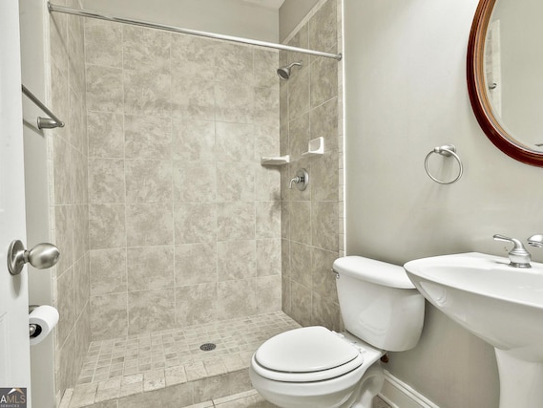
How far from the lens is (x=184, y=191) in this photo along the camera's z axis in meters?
2.25

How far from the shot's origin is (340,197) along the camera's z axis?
1.77 meters

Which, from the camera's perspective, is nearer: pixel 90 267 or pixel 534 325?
pixel 534 325

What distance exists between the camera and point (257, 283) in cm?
248

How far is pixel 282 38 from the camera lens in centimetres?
249

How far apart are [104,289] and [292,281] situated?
1336 mm

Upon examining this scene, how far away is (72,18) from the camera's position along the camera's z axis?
1674mm

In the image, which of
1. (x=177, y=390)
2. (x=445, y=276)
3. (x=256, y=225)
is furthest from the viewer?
(x=256, y=225)

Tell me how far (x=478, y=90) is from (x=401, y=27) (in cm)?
53

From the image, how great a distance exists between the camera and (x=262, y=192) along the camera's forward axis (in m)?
2.48

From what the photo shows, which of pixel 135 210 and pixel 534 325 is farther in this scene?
pixel 135 210

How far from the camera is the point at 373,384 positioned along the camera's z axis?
1.36 metres

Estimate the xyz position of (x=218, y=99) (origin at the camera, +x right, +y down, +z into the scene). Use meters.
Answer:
(-0.41, -0.80, 2.33)

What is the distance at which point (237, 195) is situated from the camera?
2.40 m

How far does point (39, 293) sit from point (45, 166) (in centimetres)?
52

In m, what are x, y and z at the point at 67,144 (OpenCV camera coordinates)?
(-1.02, -0.30, 1.51)

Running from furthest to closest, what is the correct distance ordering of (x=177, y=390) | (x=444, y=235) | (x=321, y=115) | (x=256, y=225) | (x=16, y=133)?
(x=256, y=225) → (x=321, y=115) → (x=177, y=390) → (x=444, y=235) → (x=16, y=133)

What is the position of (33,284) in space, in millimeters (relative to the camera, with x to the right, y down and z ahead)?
(-962, 324, 1226)

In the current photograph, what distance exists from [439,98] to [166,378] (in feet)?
6.07

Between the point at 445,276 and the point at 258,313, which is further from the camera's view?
the point at 258,313

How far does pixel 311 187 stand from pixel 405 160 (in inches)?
31.3

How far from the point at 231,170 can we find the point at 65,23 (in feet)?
4.23

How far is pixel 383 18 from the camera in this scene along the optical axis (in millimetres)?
1468
